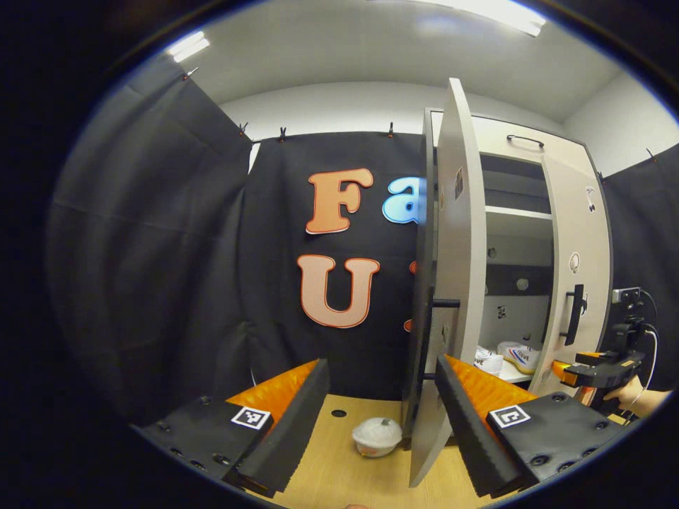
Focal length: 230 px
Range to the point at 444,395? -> 3.8 in
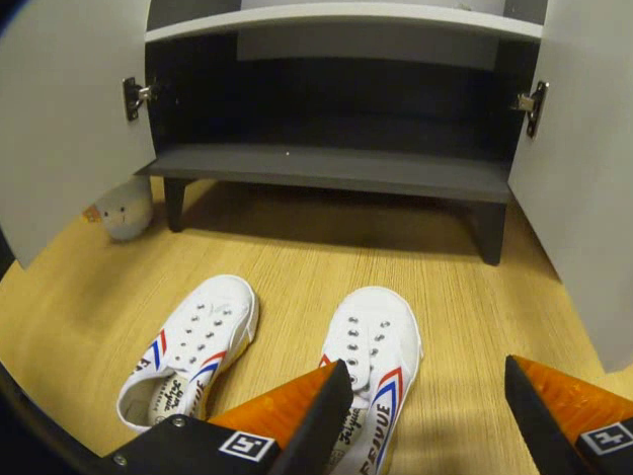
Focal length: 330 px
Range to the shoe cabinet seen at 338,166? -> 13.9 in
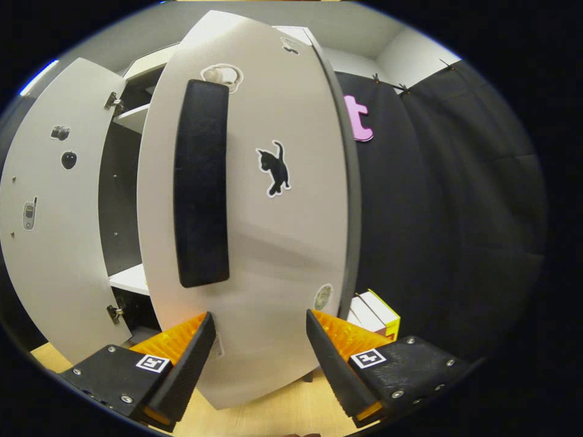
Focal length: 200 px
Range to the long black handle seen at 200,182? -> 4.2 in
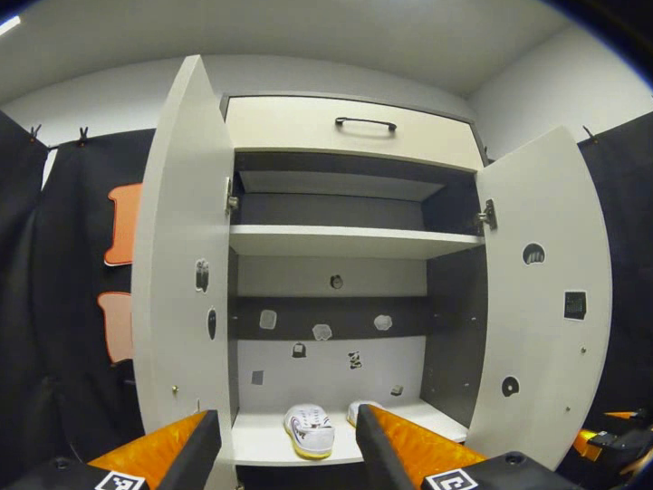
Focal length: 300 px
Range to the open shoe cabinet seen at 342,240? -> 21.8 in
